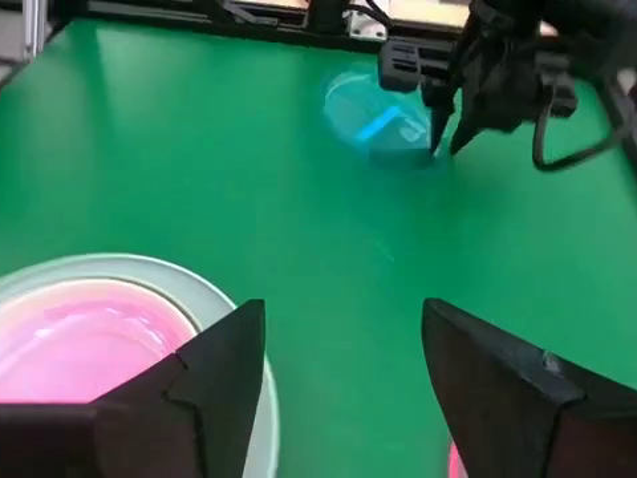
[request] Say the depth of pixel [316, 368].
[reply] 31 cm
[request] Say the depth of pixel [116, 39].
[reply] 56 cm
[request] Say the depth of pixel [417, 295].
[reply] 35 cm
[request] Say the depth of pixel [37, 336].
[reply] 28 cm
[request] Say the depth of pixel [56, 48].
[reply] 54 cm
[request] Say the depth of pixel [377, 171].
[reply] 44 cm
